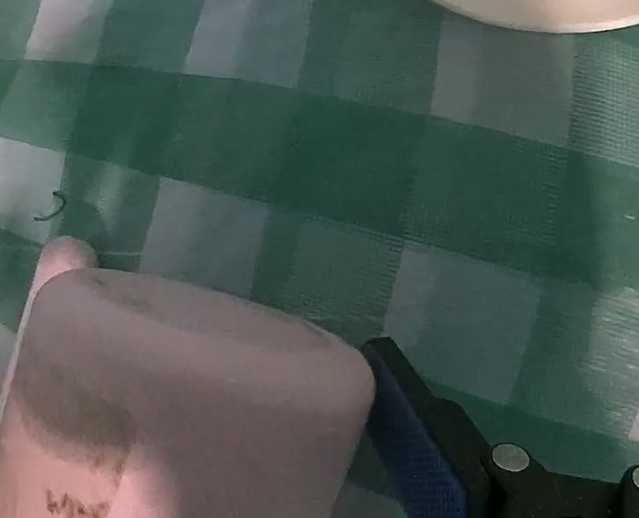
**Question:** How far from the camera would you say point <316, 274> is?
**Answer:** 13.4 cm.

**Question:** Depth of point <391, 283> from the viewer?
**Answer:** That's 13.0 cm.

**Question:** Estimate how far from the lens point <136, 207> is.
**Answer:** The camera is 14.7 cm from point <136, 207>.

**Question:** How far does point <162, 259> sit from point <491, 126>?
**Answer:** Best guess: 9.3 cm.

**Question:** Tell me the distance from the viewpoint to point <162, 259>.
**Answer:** It's roughly 14.5 cm from the lens.

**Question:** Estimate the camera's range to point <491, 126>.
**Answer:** I'd estimate 12.5 cm.

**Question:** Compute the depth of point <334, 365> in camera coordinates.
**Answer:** Approximately 9.3 cm.

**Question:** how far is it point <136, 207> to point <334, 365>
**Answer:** Looks like 8.3 cm.

